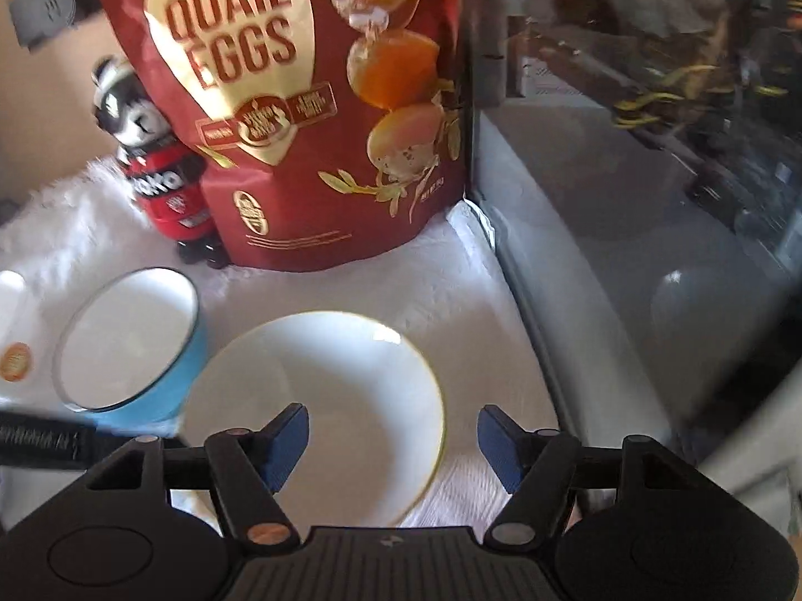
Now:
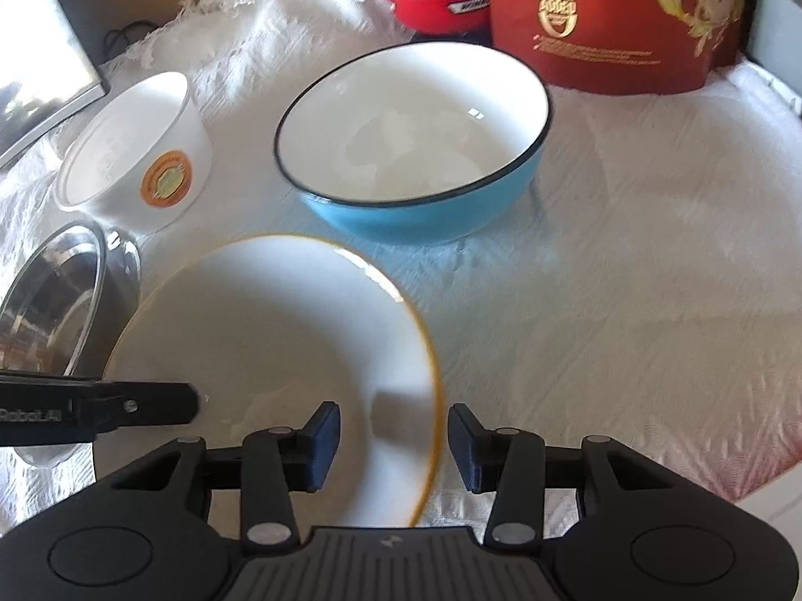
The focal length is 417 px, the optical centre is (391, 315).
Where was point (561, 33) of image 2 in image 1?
[260, 232]
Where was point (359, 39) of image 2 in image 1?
[143, 240]
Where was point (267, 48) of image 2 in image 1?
[84, 246]
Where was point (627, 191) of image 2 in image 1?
hidden
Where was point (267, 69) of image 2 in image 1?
[84, 265]
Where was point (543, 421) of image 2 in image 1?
hidden
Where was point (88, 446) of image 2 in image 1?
out of view
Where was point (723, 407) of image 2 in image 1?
hidden
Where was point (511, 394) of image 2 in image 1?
hidden
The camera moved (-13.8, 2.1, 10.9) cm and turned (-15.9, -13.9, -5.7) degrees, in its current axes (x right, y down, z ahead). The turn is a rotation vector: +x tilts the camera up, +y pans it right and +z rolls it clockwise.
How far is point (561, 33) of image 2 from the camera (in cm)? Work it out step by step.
Match in image 1: (260, 232)
Lens distortion: too large to triangulate
Depth ≈ 22.4 cm
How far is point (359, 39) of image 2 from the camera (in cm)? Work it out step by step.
Match in image 1: (143, 240)
Lens distortion: too large to triangulate
Depth ≈ 32.0 cm
